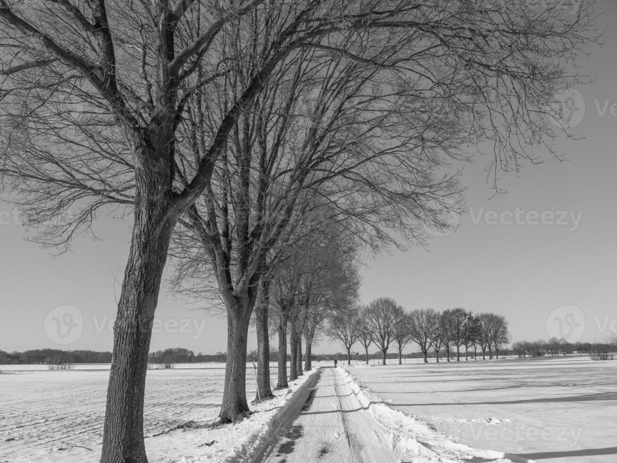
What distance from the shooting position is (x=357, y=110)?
9.76m

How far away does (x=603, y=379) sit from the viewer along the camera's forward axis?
750 inches

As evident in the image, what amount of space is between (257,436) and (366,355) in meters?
72.8

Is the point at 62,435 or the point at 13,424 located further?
the point at 13,424

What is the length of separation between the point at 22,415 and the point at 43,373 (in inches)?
2233

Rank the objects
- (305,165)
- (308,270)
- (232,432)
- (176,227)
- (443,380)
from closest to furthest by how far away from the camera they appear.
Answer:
1. (232,432)
2. (305,165)
3. (176,227)
4. (308,270)
5. (443,380)

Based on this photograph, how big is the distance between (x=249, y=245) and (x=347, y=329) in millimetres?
62071

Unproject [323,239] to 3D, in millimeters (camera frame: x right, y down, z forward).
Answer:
(518, 292, 14320)

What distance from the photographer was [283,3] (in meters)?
5.63

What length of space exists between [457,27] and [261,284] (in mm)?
12462

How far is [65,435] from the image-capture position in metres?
10.6

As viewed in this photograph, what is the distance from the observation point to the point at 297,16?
654 cm

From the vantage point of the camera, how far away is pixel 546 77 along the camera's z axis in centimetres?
597

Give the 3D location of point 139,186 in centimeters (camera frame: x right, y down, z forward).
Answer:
(-245, -64, 584)

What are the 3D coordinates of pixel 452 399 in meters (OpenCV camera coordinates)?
(4.66, 5.47, 13.15)

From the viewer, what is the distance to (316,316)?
119 ft

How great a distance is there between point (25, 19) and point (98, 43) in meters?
0.95

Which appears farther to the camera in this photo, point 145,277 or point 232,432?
point 232,432

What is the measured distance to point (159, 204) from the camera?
5.80m

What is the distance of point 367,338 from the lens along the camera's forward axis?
245 ft

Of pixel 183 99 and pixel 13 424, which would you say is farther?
pixel 13 424

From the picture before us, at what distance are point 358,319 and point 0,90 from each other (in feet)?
194

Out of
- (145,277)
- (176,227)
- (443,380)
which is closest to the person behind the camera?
(145,277)
